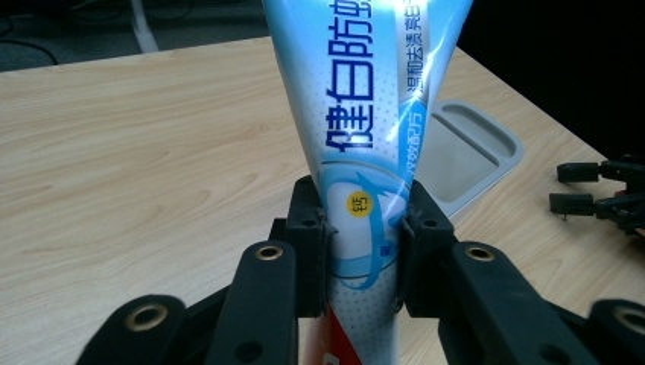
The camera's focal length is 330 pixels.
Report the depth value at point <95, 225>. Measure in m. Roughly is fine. 0.27m from the camera.
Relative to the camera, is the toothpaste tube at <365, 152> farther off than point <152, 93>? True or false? False
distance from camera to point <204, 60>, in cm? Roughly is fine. 43cm.
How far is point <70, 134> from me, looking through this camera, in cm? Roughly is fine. Roughly 32cm from the viewpoint.
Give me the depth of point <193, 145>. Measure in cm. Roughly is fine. It's about 34cm away.
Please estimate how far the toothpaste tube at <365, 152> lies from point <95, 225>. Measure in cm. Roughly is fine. Approximately 28cm.
